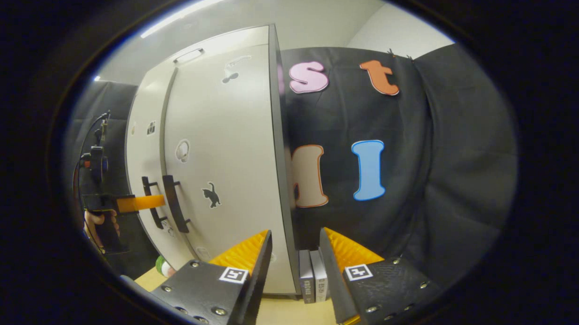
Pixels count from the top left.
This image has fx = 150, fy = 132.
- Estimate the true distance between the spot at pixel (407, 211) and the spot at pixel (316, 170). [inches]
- 21.8 inches
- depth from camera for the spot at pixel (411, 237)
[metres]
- 0.567 metres
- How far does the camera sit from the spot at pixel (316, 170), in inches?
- 24.4 inches
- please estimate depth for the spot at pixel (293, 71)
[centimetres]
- 62.8 centimetres
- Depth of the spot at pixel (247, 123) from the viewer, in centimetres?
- 26.4 centimetres
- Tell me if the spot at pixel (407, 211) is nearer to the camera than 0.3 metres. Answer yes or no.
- no
